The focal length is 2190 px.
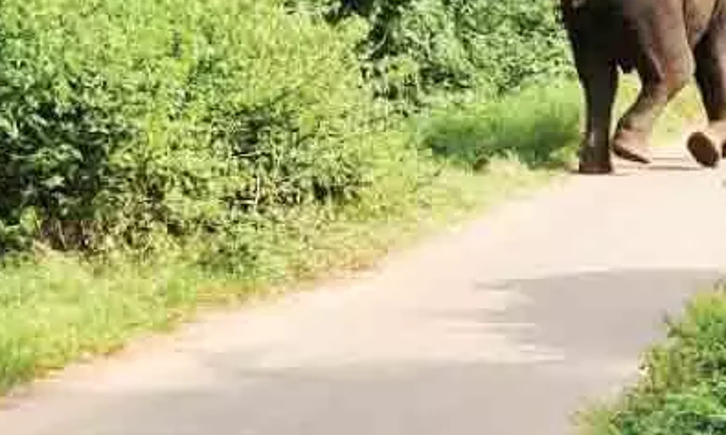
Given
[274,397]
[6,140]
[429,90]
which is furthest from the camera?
[429,90]

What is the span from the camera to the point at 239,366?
10406 millimetres

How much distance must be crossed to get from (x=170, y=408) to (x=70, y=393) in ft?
1.68

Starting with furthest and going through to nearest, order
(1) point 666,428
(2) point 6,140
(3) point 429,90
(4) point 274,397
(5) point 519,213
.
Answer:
1. (3) point 429,90
2. (5) point 519,213
3. (2) point 6,140
4. (4) point 274,397
5. (1) point 666,428

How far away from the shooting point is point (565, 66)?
20.6m

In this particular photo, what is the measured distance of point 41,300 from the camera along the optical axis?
11243 mm

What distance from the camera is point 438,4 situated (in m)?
20.1

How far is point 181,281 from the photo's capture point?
1178 centimetres

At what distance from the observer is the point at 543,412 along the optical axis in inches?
375

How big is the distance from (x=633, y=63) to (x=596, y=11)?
0.50 metres

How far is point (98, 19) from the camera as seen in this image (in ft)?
40.5

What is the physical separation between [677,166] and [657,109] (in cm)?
50

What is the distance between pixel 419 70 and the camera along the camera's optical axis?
1977 centimetres

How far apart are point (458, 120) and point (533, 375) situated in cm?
796

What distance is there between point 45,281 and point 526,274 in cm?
288

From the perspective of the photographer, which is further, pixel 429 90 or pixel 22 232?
pixel 429 90

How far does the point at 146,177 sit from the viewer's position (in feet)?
40.2

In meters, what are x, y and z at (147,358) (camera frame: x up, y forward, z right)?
(-0.68, 10.54, -1.03)

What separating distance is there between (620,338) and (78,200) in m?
3.15

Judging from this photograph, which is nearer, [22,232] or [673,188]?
[22,232]

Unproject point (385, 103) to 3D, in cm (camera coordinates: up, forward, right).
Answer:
(79, 1520, 15)

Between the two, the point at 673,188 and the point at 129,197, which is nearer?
the point at 129,197

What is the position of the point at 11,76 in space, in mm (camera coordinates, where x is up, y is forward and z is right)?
(765, 11853, -1899)
